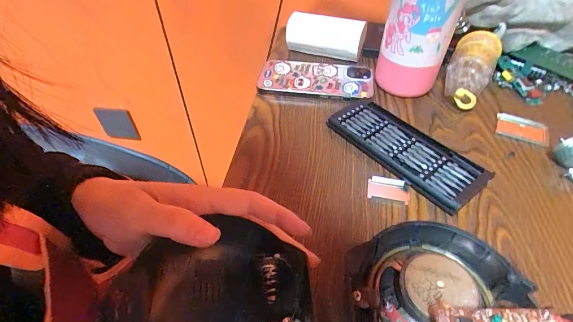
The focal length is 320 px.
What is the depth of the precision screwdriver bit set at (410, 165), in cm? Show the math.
Edge pixels: (334, 113), (475, 195)
Actual size parallel to the image plane: about 16.0 cm
Size in pixels = sqrt((475 - 334)^2 + (195 - 113)^2) = 163 px
Depth = focal length * actual size / size in pixels = 320 * 16.0 / 163 = 31.4 cm
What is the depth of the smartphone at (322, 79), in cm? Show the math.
Edge pixels: (259, 75), (373, 82)
Actual size parallel to the image plane: about 14.8 cm
Size in pixels = sqrt((373 - 259)^2 + (82 - 75)^2) = 114 px
Depth = focal length * actual size / size in pixels = 320 * 14.8 / 114 = 41.5 cm
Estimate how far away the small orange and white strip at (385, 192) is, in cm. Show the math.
Edge pixels: (367, 186), (409, 194)
Actual size parallel to the image plane: about 3.8 cm
Size in pixels = sqrt((409 - 367)^2 + (194 - 186)^2) = 43 px
Depth = focal length * actual size / size in pixels = 320 * 3.8 / 43 = 28.3 cm
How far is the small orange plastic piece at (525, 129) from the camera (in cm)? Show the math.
Edge pixels: (496, 122), (548, 136)
Actual size parallel to the image plane: about 5.8 cm
Size in pixels = sqrt((548 - 496)^2 + (136 - 122)^2) = 54 px
Depth = focal length * actual size / size in pixels = 320 * 5.8 / 54 = 34.4 cm
